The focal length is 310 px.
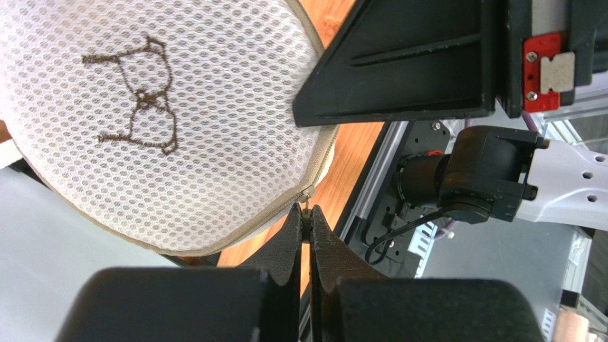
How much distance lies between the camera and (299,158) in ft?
0.49

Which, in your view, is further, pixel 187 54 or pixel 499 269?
pixel 499 269

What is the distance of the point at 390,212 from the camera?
0.38 meters

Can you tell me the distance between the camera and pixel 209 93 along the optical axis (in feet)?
0.48

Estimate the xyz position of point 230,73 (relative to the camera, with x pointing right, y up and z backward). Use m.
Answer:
(-0.036, 0.047, -0.143)

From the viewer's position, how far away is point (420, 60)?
0.372 feet

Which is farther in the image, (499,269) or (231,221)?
(499,269)

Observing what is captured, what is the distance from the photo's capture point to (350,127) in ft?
1.20

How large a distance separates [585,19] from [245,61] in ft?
0.39

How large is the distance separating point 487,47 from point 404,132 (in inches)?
12.29

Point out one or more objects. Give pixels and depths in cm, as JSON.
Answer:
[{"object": "bra icon", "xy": [139, 96], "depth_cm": 14.9}]

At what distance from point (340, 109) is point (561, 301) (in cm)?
70.8

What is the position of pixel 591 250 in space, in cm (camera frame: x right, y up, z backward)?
(61.6, -16.6, -66.5)

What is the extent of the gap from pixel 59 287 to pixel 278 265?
184mm

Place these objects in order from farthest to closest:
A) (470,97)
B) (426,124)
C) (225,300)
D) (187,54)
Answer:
1. (426,124)
2. (187,54)
3. (470,97)
4. (225,300)

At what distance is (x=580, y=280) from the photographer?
63.1 cm

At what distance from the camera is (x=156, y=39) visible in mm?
141

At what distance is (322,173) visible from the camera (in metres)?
0.15
